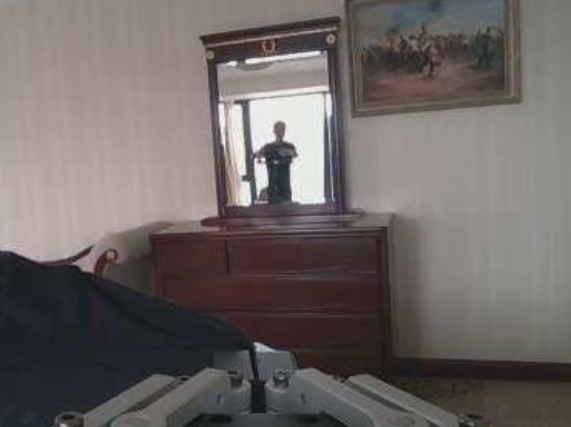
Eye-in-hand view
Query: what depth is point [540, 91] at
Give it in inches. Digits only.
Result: 119.3
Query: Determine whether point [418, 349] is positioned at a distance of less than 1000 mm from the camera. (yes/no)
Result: no
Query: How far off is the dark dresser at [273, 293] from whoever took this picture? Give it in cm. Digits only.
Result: 292.4
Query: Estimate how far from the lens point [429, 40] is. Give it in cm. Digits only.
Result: 309.4
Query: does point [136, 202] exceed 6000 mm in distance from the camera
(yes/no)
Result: no
